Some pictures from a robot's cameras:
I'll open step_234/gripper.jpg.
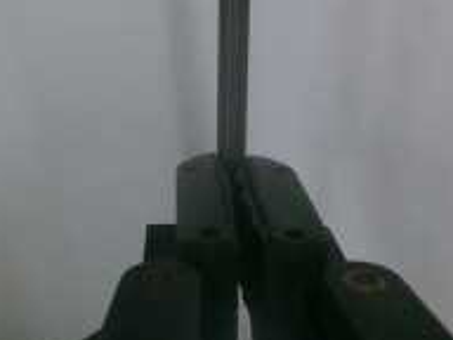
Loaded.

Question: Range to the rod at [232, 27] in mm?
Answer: Approx. 92 millimetres

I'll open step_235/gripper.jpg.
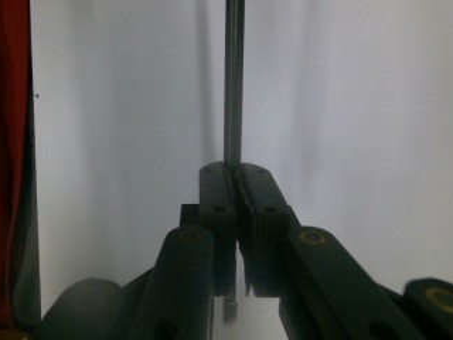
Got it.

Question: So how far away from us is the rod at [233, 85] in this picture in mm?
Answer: Approx. 92 millimetres

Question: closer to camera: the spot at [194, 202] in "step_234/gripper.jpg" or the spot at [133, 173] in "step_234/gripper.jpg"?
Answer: The spot at [194, 202] in "step_234/gripper.jpg"

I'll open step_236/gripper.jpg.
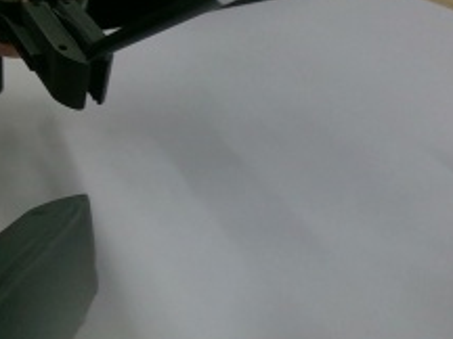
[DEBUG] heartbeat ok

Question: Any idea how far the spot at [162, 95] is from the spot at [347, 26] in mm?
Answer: Approx. 217 millimetres

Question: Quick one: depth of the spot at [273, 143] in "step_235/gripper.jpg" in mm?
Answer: Approx. 153 millimetres

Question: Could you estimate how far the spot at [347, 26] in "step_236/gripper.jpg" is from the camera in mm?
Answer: Approx. 464 millimetres

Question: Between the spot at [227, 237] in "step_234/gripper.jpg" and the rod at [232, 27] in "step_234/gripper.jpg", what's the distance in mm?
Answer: Approx. 40 millimetres

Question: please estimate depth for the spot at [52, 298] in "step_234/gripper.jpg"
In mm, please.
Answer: Approx. 158 millimetres

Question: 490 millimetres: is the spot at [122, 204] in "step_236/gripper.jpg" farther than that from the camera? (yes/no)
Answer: No

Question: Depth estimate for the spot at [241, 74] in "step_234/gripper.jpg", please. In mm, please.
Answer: Approx. 95 millimetres

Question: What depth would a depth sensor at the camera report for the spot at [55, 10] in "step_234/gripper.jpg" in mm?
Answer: Approx. 162 millimetres

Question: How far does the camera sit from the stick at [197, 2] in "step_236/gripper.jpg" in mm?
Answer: Approx. 126 millimetres

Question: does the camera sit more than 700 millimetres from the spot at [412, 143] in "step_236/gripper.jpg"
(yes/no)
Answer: No

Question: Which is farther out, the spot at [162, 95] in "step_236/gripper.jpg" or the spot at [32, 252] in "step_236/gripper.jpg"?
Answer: The spot at [162, 95] in "step_236/gripper.jpg"

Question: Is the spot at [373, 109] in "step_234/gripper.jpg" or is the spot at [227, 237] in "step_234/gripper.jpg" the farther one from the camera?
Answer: The spot at [373, 109] in "step_234/gripper.jpg"

